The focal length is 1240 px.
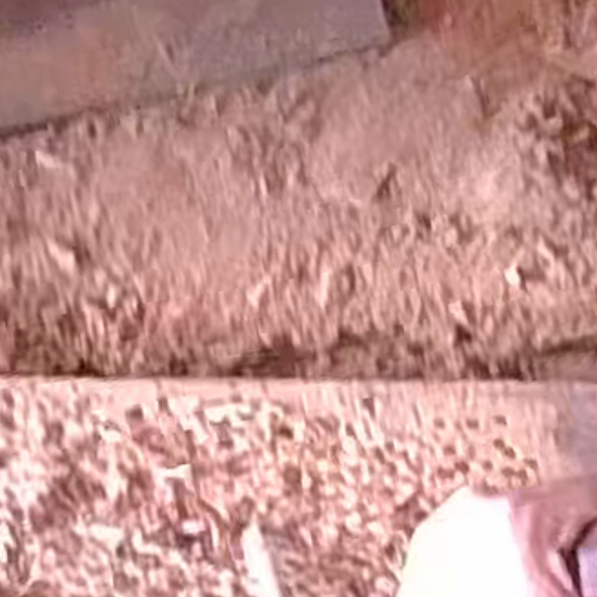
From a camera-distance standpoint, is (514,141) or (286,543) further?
(514,141)

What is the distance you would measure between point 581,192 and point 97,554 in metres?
0.321

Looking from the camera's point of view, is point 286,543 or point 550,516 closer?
point 550,516

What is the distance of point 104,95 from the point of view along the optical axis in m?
0.672

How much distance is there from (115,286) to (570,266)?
238 mm

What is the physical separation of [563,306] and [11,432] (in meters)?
0.281

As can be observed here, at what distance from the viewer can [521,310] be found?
2.109ft

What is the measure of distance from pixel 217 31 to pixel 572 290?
23.9cm

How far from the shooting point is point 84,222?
0.649m

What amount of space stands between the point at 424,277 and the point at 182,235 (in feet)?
0.423

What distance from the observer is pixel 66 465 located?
0.572 m

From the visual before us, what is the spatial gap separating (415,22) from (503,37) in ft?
0.178

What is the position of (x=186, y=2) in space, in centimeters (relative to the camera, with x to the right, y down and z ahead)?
(-6.3, -16.6, 68.5)

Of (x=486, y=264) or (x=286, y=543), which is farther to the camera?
(x=486, y=264)

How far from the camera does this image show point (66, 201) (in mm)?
651

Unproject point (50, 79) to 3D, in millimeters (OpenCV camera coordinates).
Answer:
(-136, -120, 671)

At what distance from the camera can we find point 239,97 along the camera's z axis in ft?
2.216

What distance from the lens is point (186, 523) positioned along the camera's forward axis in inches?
22.31

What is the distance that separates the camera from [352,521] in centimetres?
57.2

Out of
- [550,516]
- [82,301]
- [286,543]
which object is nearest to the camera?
[550,516]

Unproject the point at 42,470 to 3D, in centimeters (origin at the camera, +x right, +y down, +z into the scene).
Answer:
(-11.5, 7.7, 57.0)

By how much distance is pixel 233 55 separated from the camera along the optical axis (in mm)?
681

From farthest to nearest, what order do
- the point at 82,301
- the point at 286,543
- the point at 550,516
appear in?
1. the point at 82,301
2. the point at 286,543
3. the point at 550,516
